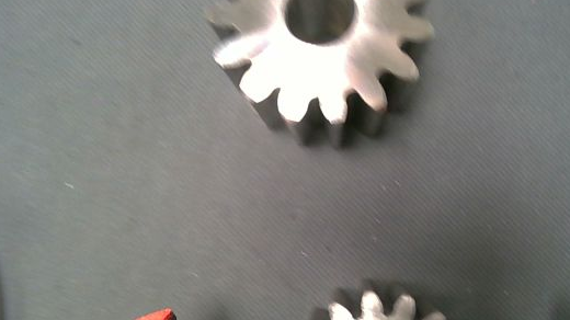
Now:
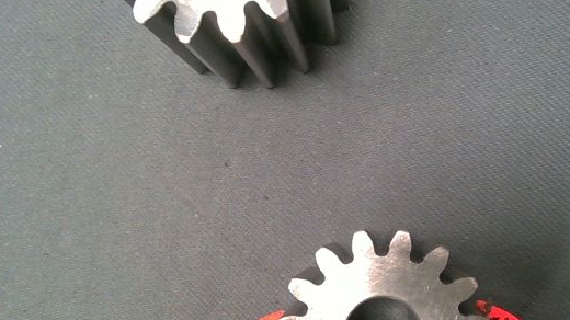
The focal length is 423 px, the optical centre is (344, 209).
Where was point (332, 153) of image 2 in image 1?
[390, 212]
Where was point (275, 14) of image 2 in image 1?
[373, 104]
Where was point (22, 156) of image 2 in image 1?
[91, 196]
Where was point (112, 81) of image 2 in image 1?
[184, 131]
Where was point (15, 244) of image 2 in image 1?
[80, 281]
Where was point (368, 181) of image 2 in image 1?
[422, 238]
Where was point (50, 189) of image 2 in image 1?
[118, 229]
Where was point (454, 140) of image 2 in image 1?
[498, 206]
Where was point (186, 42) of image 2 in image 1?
[292, 122]
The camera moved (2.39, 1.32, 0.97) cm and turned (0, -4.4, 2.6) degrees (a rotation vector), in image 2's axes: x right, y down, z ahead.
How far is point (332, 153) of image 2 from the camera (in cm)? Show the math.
Match in image 1: (390, 212)
Lens distortion: small
Corrected for the turn = (390, 212) rotated by (0, 4.4, -2.6) degrees = (423, 209)
Disparity in x = 423 - 332 = 91 px
Pixels from centre = 423 - 344 = 79 px
Depth = (focal length × move right - pixels from centre × move ahead) / disparity = (423 × 2.39 - 79 × 0.97) / 91 = (1010.97 - 76.63) / 91 = 934.34 / 91 = 10.3 cm
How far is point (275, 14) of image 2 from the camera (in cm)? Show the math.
Match in image 1: (373, 104)
Lens distortion: small
Corrected for the turn = (373, 104) rotated by (0, 4.4, -2.6) degrees = (401, 101)
Disparity in x = 401 - 275 = 126 px
Pixels from centre = 401 - 344 = 57 px
Depth = (focal length × move right - pixels from centre × move ahead) / disparity = (423 × 2.39 - 57 × 0.97) / 126 = (1010.97 - 55.29) / 126 = 955.68 / 126 = 7.6 cm
